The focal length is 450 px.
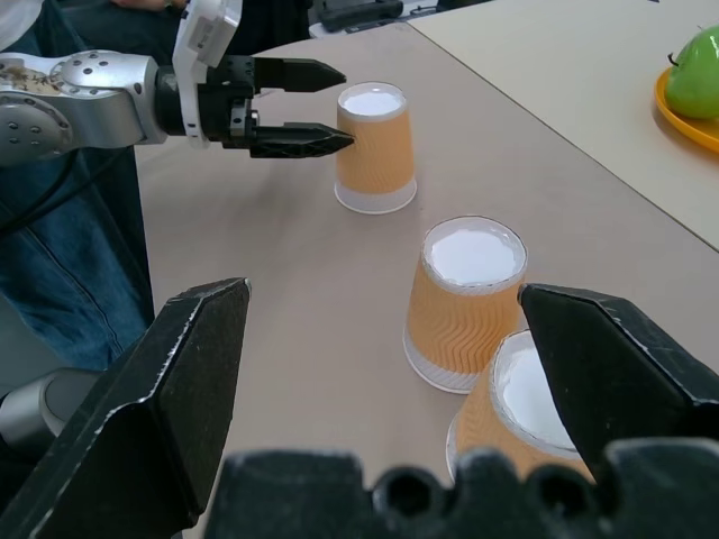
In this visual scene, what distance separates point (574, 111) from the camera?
0.466 metres

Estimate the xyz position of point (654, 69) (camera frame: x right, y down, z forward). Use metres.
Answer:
(0.355, -0.235, 0.515)

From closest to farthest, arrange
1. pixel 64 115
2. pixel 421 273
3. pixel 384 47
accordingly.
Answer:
pixel 421 273, pixel 64 115, pixel 384 47

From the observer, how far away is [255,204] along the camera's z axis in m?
0.390

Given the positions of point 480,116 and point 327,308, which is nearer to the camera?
point 327,308

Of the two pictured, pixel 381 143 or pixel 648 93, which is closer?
pixel 381 143

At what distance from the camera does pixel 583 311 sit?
7.7cm

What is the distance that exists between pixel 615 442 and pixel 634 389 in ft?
0.036

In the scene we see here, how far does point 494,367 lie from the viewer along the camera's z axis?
0.590ft

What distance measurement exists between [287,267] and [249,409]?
114mm

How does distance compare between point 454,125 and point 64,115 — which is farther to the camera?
point 454,125

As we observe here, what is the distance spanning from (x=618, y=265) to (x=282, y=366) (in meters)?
0.246

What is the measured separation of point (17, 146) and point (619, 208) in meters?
0.457

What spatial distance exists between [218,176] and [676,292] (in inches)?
15.17

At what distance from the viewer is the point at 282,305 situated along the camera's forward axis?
311 mm

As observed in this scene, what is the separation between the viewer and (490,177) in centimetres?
39.6

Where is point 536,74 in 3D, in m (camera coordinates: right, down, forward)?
(0.221, -0.233, 0.529)

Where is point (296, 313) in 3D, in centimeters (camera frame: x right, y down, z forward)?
(-4.0, 3.2, 30.6)

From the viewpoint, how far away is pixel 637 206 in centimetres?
35.9

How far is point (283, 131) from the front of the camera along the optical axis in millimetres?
320

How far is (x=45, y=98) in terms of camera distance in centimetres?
29.1

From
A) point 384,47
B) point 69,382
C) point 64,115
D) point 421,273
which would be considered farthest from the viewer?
point 384,47

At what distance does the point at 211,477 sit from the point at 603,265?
1.052 ft
